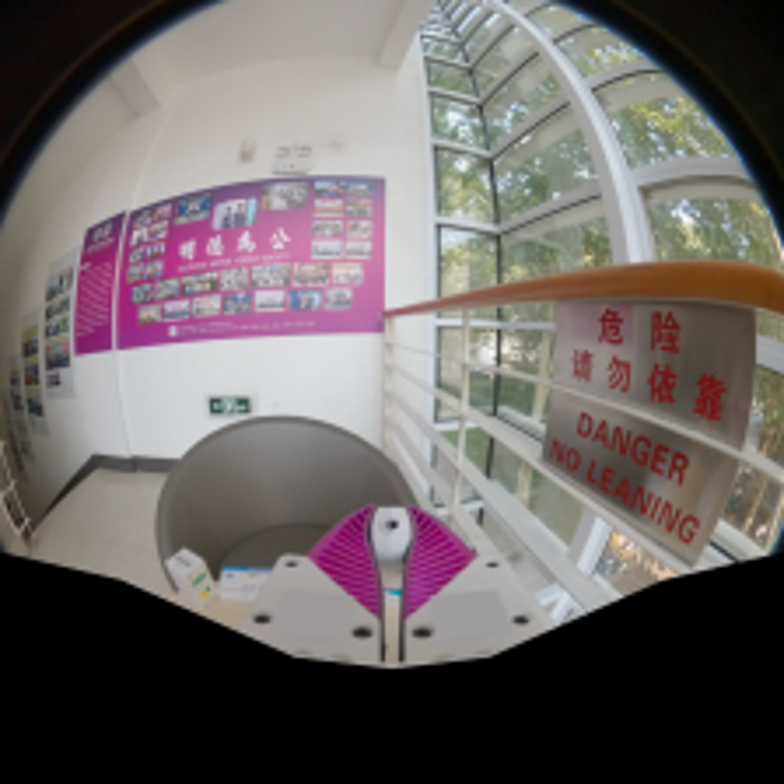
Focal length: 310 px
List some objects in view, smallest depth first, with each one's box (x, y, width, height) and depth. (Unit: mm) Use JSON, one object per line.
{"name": "white small box", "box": [164, 550, 53, 59], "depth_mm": 256}
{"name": "gray trash bin", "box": [158, 416, 258, 162], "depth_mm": 896}
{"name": "glass window", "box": [494, 112, 101, 108], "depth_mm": 1415}
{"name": "glass window", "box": [490, 441, 91, 101], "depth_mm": 1773}
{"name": "purple wall poster", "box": [119, 175, 266, 175], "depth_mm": 1849}
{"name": "green exit sign", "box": [210, 396, 42, 20], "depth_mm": 1980}
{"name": "glass window", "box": [434, 150, 60, 74], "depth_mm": 2072}

